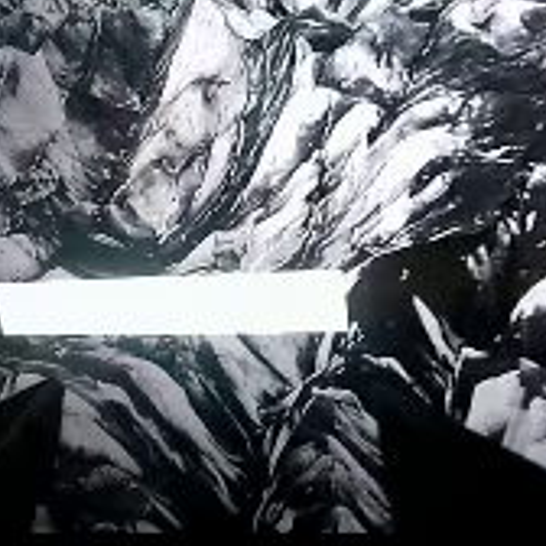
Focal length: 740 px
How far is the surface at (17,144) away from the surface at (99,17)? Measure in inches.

3.0

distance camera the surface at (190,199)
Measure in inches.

13.8

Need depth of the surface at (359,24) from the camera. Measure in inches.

12.6

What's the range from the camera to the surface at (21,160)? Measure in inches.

14.7

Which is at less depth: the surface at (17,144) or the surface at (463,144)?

surface at (463,144)

